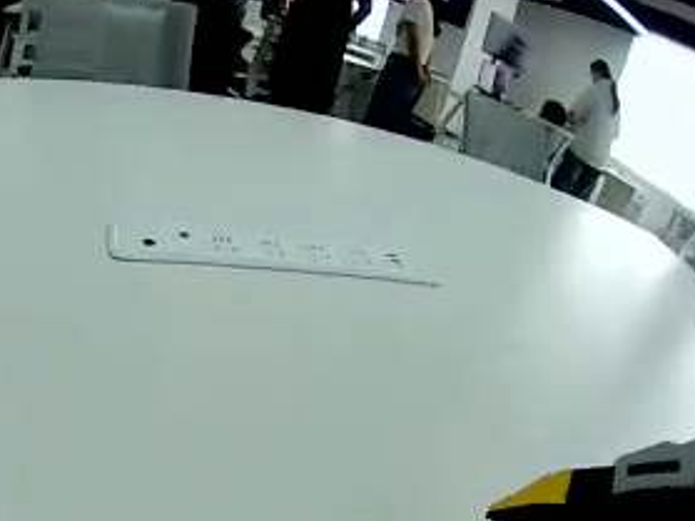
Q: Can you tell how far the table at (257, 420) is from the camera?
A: about 26 centimetres
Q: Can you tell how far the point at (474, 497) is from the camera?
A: about 27 centimetres
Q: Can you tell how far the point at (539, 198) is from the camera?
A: about 112 centimetres
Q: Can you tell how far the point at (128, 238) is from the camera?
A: about 37 centimetres
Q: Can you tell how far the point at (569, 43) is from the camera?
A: about 578 centimetres
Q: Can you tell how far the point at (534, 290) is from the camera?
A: about 59 centimetres
